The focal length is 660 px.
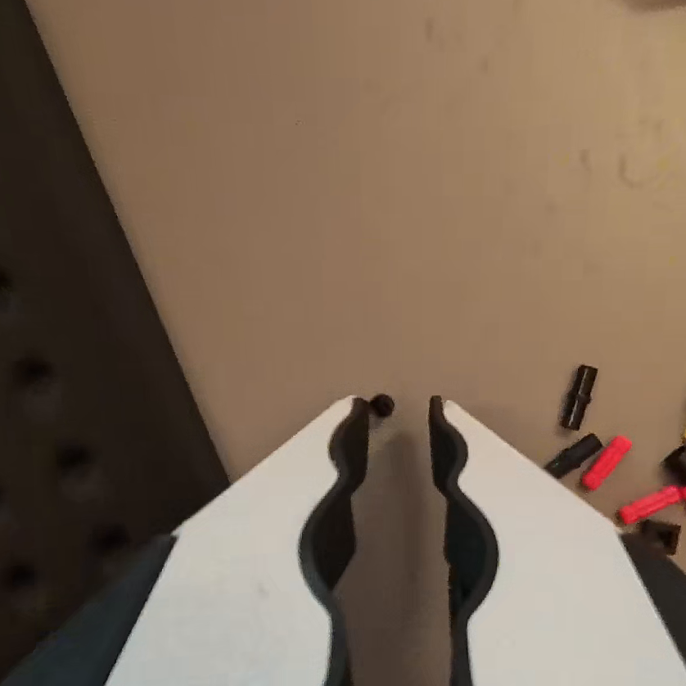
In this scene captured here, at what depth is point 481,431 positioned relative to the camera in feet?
0.384

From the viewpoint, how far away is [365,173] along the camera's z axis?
175 millimetres

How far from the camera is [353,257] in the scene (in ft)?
0.571

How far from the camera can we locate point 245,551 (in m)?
0.090

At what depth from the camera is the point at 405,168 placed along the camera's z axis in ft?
0.572

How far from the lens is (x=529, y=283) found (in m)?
0.168

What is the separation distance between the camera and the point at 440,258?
17.1 centimetres
